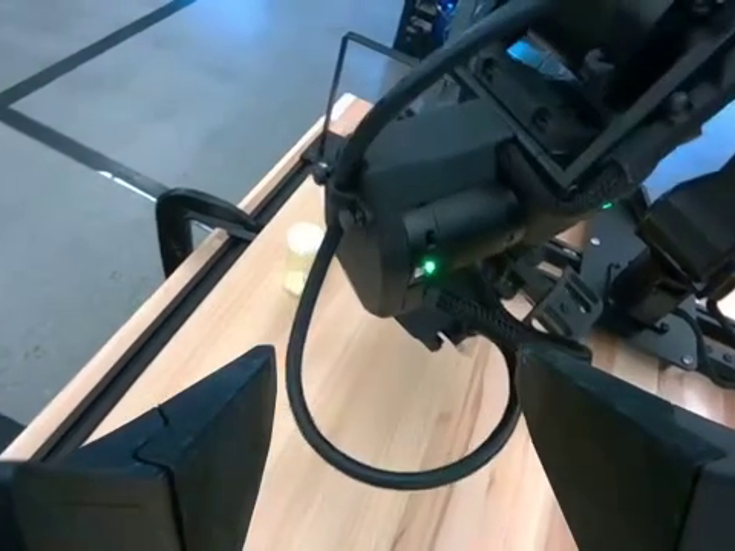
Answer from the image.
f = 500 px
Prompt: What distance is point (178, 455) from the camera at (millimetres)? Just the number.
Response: 60

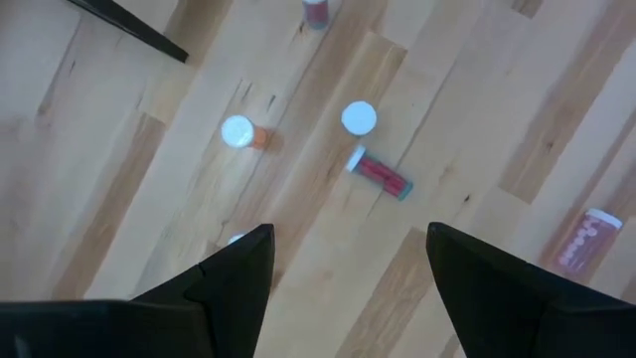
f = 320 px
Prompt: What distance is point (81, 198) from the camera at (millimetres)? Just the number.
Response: 336

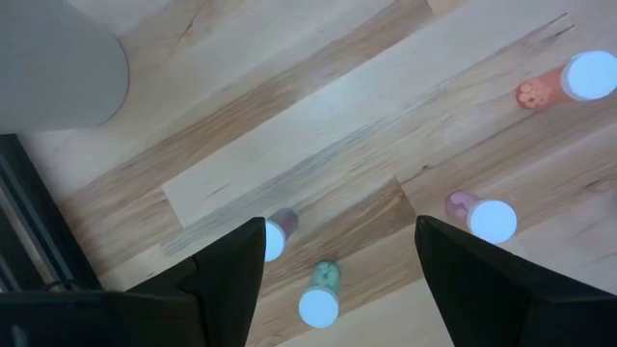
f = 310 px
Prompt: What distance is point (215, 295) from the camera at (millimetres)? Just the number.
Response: 65

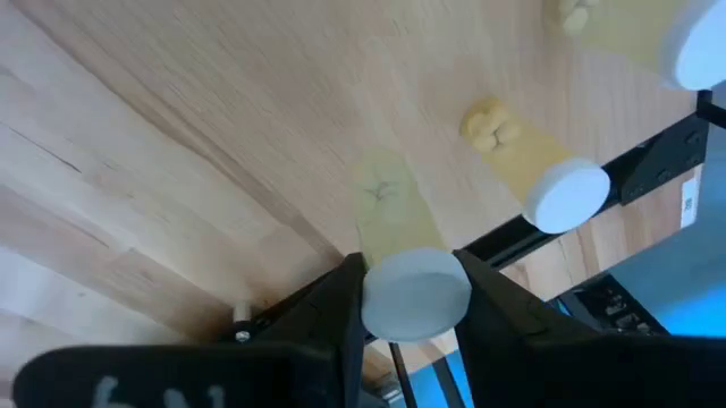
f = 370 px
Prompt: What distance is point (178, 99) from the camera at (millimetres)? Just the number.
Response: 170

